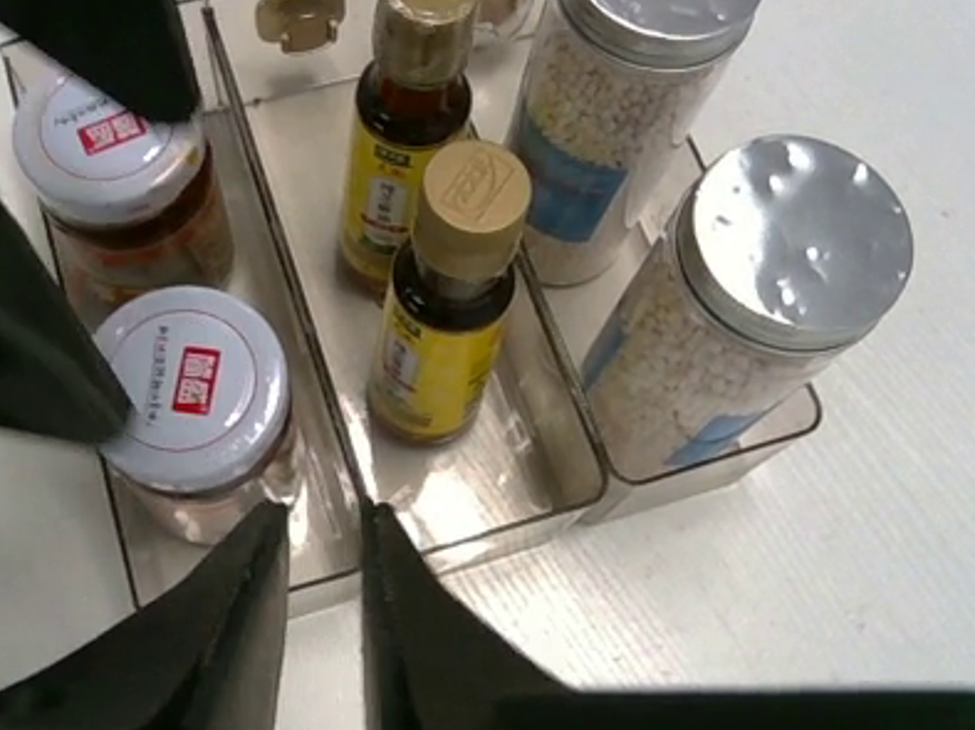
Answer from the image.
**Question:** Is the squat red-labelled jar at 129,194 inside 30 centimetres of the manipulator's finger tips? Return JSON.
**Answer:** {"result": true}

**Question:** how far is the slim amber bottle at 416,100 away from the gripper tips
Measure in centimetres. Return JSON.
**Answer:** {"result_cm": 18.0}

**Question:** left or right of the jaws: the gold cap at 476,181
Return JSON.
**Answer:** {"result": "right"}

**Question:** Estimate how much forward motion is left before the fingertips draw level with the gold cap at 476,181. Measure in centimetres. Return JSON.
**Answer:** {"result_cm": 11.8}

